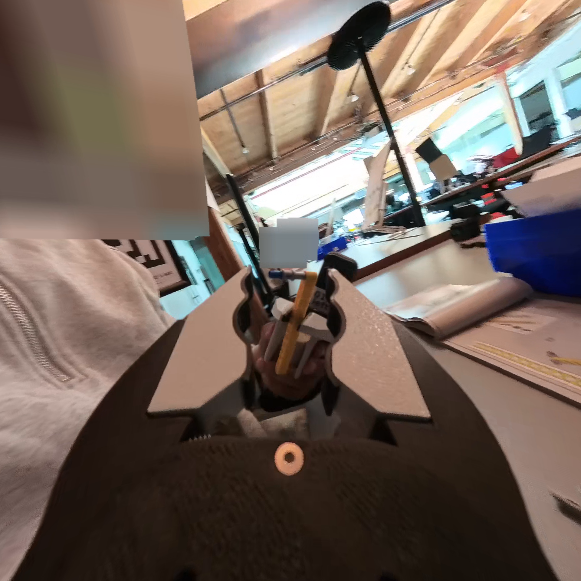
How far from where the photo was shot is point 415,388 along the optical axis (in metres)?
0.07

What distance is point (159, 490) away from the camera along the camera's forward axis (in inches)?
1.78

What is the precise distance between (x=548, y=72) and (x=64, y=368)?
8.31 meters

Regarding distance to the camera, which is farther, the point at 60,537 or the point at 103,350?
the point at 103,350

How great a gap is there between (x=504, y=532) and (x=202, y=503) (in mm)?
54

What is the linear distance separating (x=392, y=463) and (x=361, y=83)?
6.15 meters

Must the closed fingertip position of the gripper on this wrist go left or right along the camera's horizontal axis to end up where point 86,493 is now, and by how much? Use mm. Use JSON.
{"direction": "left", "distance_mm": 40}

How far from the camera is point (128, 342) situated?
9.52 inches

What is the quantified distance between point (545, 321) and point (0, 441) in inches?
16.86

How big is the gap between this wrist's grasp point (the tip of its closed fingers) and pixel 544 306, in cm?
31.2

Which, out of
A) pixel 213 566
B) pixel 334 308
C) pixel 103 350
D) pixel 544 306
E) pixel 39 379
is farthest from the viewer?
pixel 544 306

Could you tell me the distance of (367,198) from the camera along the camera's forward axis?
1499 mm

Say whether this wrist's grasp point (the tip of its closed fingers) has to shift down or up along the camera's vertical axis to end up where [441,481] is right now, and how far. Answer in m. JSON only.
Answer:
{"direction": "down", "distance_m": 0.051}

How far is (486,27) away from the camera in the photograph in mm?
4474

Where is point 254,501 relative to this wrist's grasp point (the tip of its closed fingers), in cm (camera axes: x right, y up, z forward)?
(-0.7, -5.2, -10.9)

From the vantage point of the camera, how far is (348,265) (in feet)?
0.97

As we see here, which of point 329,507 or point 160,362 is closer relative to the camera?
point 329,507

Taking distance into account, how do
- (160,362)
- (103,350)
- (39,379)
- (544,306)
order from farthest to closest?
(544,306)
(103,350)
(39,379)
(160,362)

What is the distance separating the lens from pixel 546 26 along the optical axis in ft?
15.45

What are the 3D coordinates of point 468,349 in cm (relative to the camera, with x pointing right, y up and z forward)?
(19.2, -6.3, 26.2)

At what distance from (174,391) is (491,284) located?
387 millimetres

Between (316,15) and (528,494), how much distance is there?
9.745 feet

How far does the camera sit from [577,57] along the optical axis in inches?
176.48

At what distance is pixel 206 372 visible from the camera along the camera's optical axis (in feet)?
0.24

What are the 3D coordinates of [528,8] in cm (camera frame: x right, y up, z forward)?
(421.5, 498.0, 431.1)

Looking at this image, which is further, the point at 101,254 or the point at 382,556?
the point at 101,254

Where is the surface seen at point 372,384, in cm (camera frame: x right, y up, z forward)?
(2.3, -2.7, 6.9)
